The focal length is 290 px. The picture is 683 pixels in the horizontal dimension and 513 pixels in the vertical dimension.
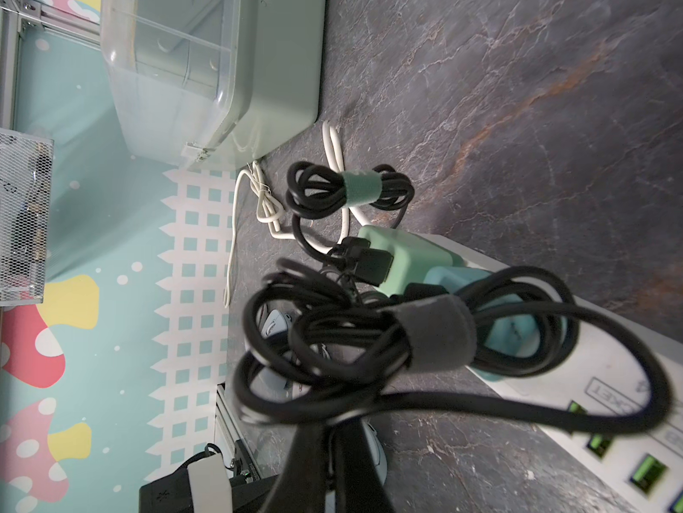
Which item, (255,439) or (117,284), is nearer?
(255,439)

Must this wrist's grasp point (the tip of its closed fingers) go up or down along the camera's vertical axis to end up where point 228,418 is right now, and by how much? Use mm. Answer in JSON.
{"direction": "down", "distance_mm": 290}

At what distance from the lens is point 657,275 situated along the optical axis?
12.6 centimetres

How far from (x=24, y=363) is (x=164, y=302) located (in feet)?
0.838

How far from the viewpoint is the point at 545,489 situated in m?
0.155

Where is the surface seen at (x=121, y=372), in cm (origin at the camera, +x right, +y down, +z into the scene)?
(-49.4, 24.0, 61.8)

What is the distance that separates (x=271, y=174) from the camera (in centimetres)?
48.0

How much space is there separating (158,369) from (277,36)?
69.6cm

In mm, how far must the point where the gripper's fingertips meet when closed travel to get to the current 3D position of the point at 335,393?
32

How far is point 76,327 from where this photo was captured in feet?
1.868

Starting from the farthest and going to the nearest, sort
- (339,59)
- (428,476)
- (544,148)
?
(339,59) → (428,476) → (544,148)

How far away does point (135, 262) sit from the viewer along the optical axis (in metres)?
0.625

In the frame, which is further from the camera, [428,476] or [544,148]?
[428,476]

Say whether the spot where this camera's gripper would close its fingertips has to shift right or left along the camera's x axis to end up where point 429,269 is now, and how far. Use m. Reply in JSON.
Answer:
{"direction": "right", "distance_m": 0.047}

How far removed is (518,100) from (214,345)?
770 millimetres

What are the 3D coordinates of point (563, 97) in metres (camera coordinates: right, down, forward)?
(0.114, -0.076, 0.152)

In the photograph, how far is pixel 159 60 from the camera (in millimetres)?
253

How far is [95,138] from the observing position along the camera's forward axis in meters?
0.576

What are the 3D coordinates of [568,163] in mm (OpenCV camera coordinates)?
(114, -43, 150)

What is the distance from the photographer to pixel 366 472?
0.063m

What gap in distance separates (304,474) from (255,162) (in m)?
0.504

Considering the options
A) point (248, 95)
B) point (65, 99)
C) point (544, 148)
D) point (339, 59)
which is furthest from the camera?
point (65, 99)

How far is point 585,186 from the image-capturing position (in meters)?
0.144

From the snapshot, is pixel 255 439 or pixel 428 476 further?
pixel 255 439

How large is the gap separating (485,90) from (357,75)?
0.151 metres

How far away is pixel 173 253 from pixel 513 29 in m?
0.720

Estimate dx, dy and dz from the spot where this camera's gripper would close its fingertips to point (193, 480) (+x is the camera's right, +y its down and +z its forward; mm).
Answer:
(-84, 76, 72)
